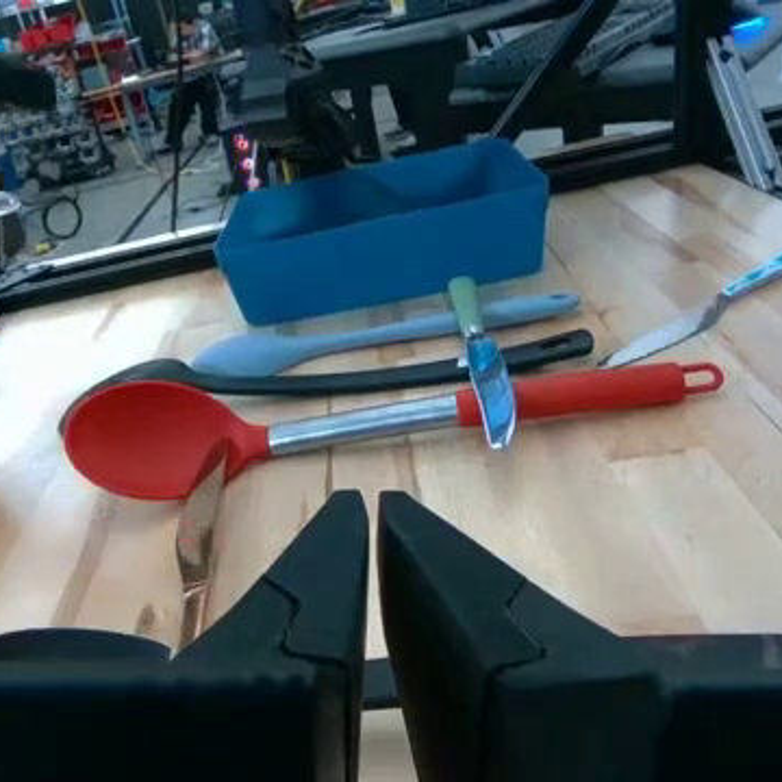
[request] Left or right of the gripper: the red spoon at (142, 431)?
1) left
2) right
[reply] 1
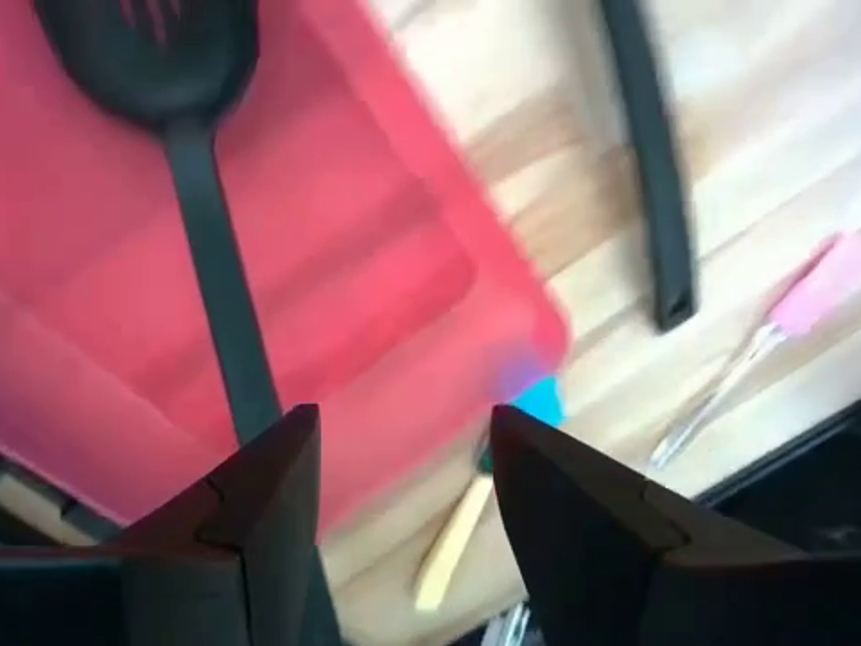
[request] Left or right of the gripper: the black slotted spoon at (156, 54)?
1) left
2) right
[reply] 1
